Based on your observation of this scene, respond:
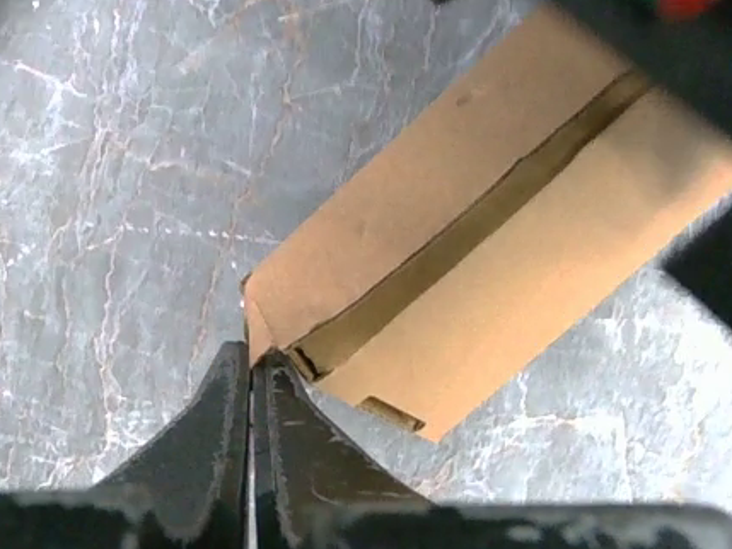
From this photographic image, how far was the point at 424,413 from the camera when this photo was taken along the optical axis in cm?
16.6

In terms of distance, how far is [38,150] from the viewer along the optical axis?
24.1cm

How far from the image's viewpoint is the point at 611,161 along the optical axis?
137mm

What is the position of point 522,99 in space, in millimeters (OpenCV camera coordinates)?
(25, -29, 126)

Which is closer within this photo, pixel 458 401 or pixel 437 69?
pixel 458 401

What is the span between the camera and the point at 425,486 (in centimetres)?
21.0

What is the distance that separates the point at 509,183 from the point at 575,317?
0.215 ft

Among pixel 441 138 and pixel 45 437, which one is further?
pixel 45 437

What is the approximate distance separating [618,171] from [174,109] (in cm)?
14.7

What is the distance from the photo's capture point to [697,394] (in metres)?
0.20

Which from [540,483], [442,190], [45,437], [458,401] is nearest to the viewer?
[442,190]

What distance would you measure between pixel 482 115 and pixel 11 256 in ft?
0.59

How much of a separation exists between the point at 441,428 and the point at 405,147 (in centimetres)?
7.5

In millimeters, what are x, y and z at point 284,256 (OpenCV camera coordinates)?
(-15, -3, 135)

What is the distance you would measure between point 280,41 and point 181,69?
3.4 cm

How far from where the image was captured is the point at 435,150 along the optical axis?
130mm

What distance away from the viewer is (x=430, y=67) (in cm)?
22.2

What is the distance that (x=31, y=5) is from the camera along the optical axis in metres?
0.25

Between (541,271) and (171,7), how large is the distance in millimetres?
159

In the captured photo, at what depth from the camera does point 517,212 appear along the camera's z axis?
0.13 meters

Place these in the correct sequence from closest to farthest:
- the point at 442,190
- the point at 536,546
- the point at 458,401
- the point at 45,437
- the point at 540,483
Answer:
the point at 536,546 → the point at 442,190 → the point at 458,401 → the point at 540,483 → the point at 45,437

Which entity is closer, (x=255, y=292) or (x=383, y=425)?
(x=255, y=292)

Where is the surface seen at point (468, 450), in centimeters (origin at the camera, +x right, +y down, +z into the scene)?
(2.7, 4.9, 20.9)
